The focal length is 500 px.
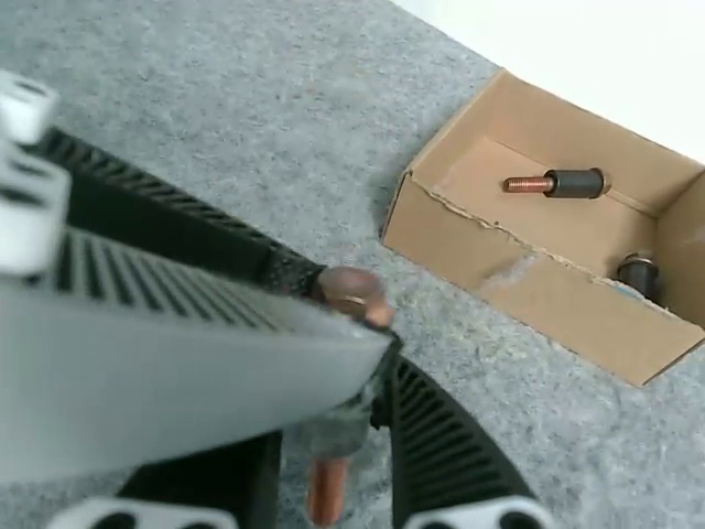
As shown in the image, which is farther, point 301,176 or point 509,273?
point 301,176

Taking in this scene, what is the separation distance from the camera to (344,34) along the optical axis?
42.6 cm

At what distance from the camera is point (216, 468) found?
0.268ft

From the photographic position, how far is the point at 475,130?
332 mm

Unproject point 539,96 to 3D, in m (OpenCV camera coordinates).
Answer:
(0.114, -0.110, 0.327)

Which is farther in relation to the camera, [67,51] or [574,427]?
[67,51]

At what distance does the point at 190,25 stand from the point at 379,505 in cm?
36.1

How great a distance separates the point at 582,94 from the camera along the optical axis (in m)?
0.422

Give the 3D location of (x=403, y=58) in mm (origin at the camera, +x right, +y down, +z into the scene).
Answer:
(32, -174, 421)

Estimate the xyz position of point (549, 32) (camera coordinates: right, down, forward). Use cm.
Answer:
(15.3, -19.4, 41.7)

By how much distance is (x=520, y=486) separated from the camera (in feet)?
0.262

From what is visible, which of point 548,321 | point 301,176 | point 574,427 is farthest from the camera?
point 301,176

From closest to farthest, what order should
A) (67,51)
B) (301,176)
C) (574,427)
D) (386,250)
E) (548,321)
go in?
1. (574,427)
2. (548,321)
3. (386,250)
4. (301,176)
5. (67,51)

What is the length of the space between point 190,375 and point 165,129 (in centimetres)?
27.1

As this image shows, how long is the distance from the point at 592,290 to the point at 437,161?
10.7cm

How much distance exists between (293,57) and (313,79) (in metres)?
0.030

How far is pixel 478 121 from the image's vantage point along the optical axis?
326 mm

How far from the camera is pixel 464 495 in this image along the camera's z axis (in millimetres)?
79

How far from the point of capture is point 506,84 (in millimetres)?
331

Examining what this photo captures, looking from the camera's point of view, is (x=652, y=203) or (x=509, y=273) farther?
(x=652, y=203)

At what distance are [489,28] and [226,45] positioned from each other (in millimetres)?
234

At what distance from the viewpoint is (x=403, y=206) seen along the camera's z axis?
24.7cm

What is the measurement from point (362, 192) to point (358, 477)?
164 mm
